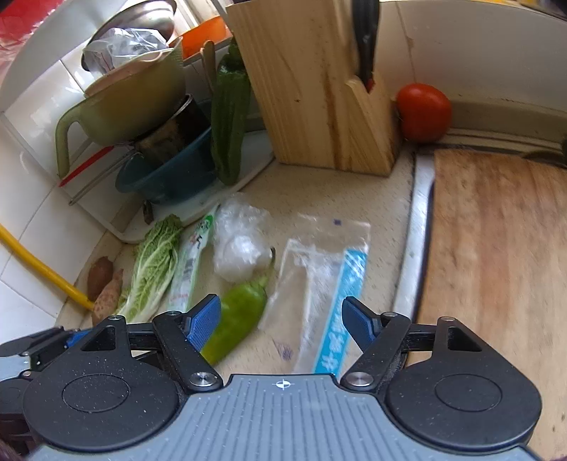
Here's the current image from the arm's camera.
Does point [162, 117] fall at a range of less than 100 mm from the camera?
no
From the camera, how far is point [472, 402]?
about 40 mm
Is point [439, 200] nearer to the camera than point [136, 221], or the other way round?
point [439, 200]
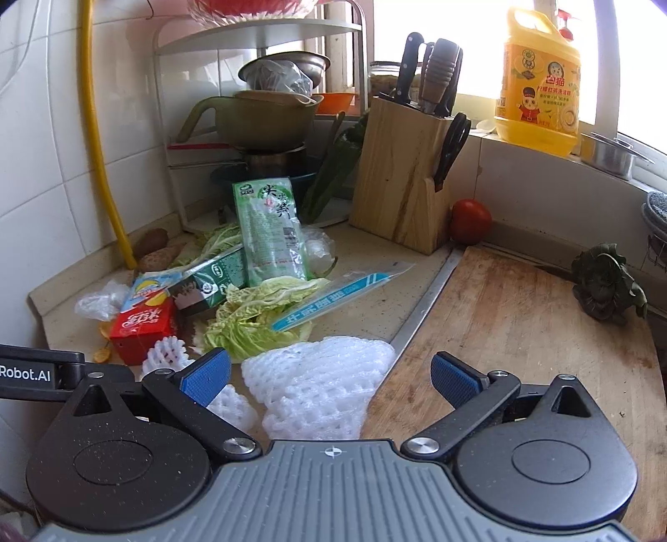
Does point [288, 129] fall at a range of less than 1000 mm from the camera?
yes
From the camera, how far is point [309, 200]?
about 481 mm
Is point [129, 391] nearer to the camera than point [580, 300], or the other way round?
point [129, 391]
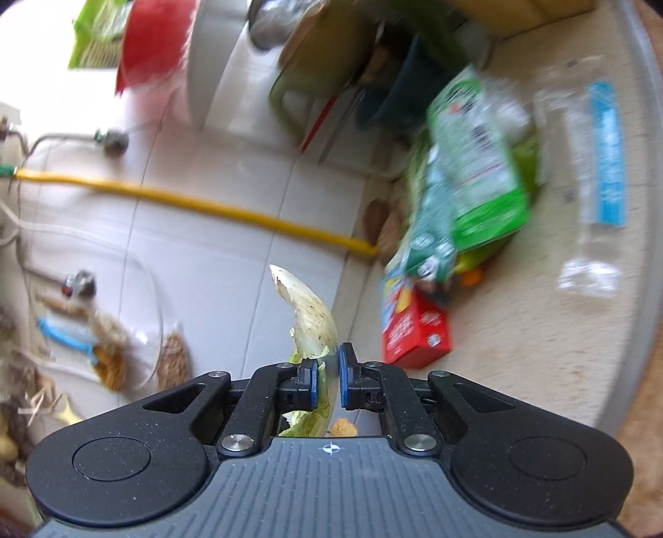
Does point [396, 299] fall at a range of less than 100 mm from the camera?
no
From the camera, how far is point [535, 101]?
about 172 mm
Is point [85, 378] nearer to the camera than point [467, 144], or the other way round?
point [467, 144]
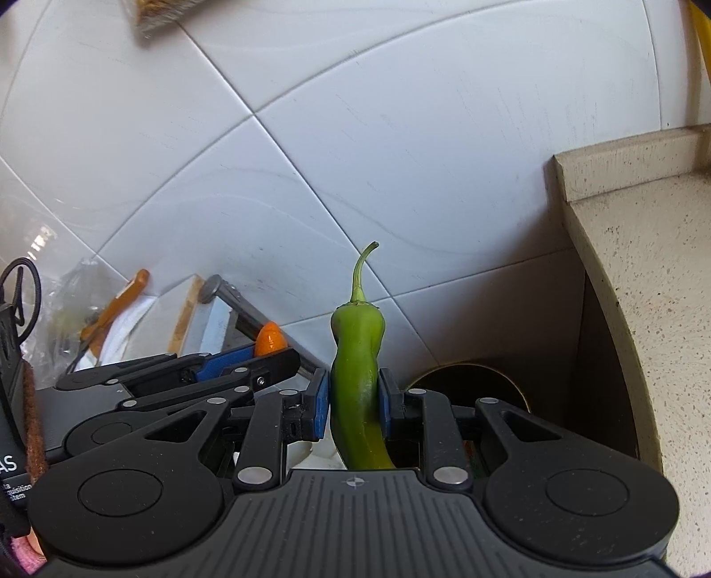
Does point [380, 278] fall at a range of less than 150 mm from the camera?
no
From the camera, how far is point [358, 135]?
about 236 mm
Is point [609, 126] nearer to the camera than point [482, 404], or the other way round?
point [482, 404]
